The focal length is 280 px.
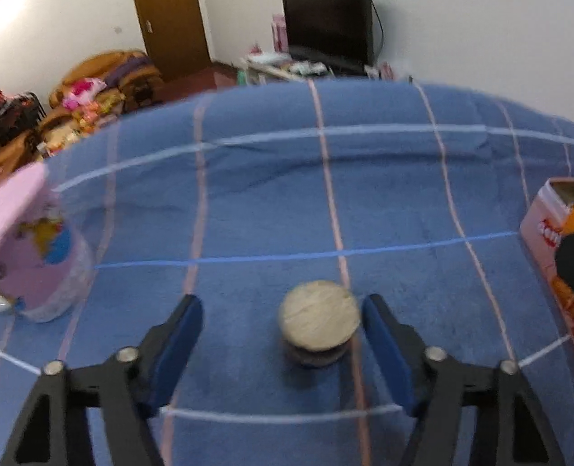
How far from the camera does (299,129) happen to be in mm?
186

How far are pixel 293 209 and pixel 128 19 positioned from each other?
13.734 feet

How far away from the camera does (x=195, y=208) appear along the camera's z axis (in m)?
0.191

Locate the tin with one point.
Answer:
(545, 208)

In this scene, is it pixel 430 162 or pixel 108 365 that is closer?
pixel 108 365

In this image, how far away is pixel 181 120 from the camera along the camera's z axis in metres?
0.195

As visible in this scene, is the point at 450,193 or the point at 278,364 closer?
the point at 278,364

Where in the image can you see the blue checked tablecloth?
(289, 199)

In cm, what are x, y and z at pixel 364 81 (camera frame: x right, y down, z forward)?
(6.4, -12.3, 19.4)

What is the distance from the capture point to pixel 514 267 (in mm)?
140

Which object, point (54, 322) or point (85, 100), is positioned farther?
point (85, 100)

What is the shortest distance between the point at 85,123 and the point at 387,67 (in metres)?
1.791

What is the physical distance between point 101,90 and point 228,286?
3.295m

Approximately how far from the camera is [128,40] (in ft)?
8.564

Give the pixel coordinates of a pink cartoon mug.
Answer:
[25, 253]

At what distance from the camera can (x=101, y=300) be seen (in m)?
0.151

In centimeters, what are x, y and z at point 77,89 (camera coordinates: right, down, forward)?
(-232.4, -159.1, 211.1)

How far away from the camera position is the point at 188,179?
0.638 feet

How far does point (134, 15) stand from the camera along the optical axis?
2422 mm

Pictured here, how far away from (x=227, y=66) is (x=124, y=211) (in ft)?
12.557
